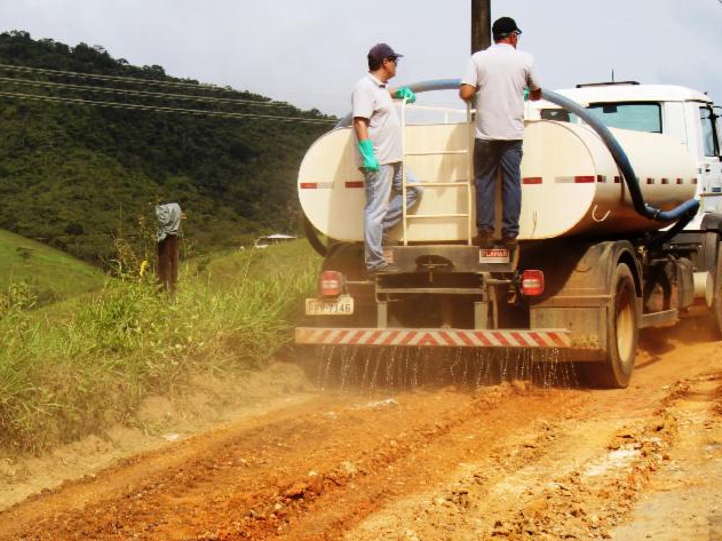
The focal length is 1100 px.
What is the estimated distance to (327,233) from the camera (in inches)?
403

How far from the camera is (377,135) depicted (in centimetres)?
965

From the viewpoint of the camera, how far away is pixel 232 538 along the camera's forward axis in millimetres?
5397

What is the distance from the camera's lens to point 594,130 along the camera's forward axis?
9.84 meters

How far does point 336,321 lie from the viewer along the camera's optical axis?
34.1ft

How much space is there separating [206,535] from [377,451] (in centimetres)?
200

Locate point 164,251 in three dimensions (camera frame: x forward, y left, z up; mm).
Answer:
(10725, 1928, 191)

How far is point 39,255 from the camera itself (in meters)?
42.7

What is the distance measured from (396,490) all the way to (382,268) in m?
3.79

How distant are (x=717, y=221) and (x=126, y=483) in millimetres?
9302

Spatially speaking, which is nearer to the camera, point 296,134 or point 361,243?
point 361,243

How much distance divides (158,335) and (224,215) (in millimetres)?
38506

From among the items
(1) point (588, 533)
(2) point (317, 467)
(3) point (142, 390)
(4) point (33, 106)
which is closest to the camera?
(1) point (588, 533)

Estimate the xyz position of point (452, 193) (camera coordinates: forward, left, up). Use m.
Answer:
(9.90, -0.82, 0.68)

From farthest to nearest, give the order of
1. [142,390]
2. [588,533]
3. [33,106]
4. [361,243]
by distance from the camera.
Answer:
1. [33,106]
2. [361,243]
3. [142,390]
4. [588,533]

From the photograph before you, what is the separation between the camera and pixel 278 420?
28.5ft

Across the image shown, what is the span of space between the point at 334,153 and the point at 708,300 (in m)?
5.76

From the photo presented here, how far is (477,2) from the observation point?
1555cm

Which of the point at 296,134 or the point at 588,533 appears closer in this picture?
the point at 588,533

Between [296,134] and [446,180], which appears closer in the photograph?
[446,180]

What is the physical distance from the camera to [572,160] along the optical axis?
9487 millimetres

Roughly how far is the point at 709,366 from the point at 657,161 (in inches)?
84.3

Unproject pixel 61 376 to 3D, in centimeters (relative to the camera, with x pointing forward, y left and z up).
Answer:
(773, 213, -76)
